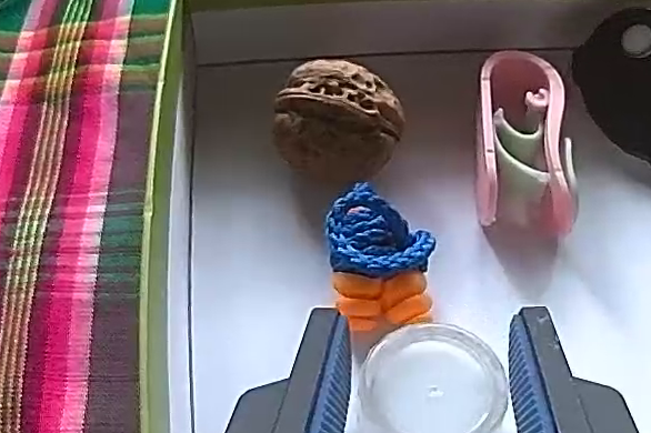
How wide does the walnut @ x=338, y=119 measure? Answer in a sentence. My estimate is 29 millimetres.
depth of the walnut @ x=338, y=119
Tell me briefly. Estimated at 152 millimetres.
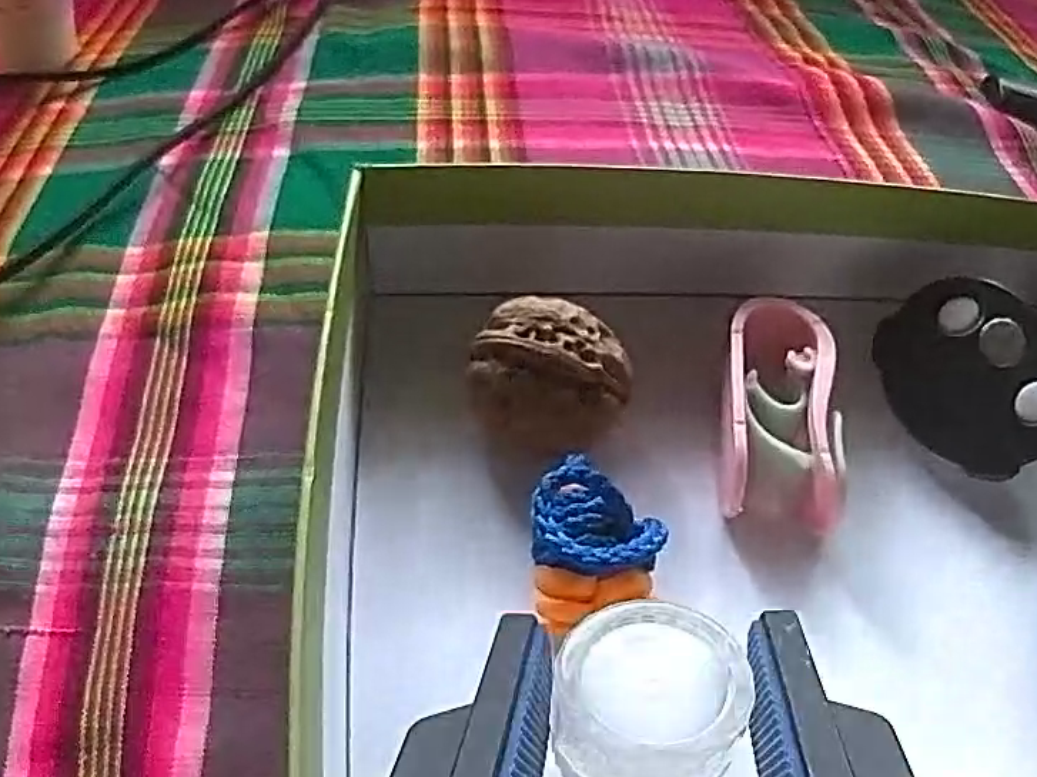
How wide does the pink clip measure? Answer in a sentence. My estimate is 23 millimetres.
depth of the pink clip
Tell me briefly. Estimated at 168 millimetres.
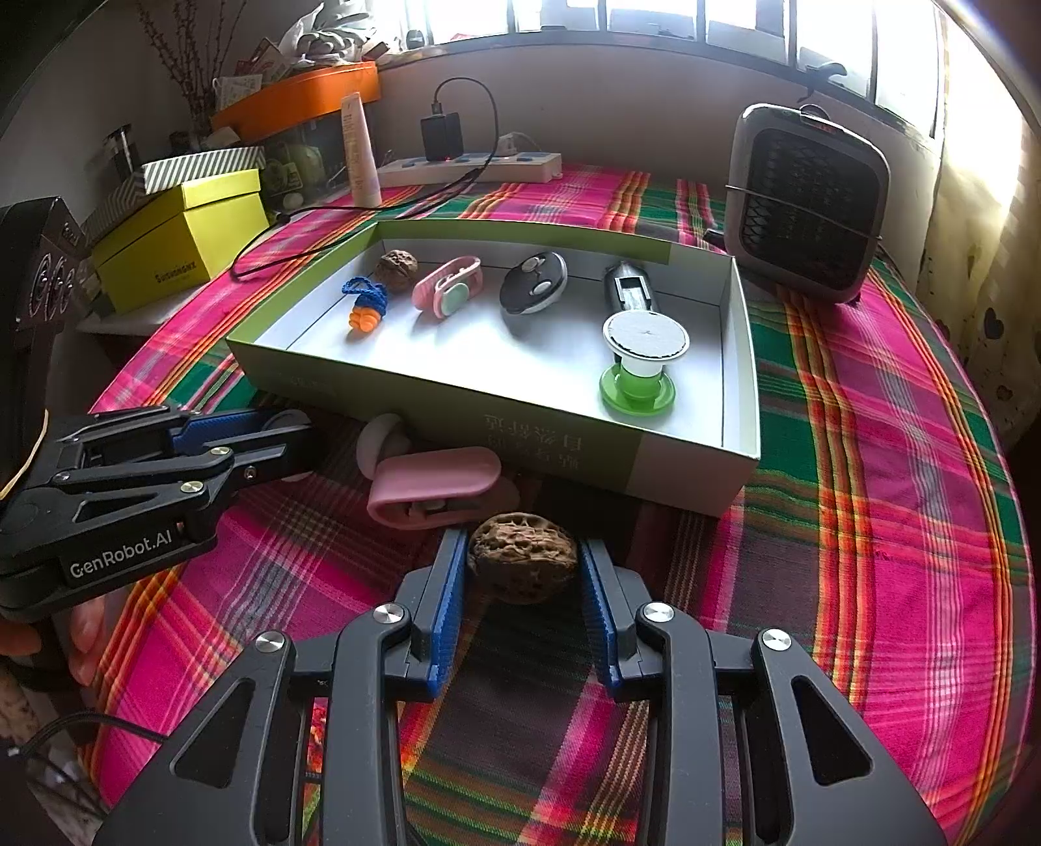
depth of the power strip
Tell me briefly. Estimated at 384 millimetres.
